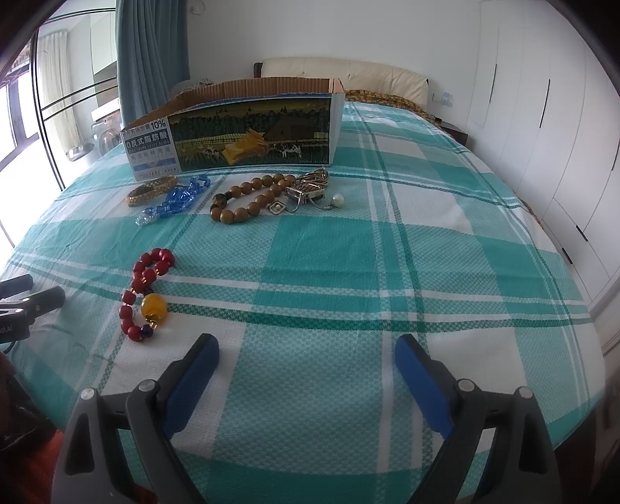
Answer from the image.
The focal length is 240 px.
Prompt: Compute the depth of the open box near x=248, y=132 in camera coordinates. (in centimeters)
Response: Around 21.7 cm.

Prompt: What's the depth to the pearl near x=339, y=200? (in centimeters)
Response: About 19.0 cm.

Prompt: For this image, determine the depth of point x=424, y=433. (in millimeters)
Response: Maybe 80 mm.

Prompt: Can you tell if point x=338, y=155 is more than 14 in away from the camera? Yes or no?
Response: No

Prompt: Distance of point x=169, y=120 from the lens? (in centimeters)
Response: It's roughly 19.6 cm from the lens.

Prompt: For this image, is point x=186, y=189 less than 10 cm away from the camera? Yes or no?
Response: No

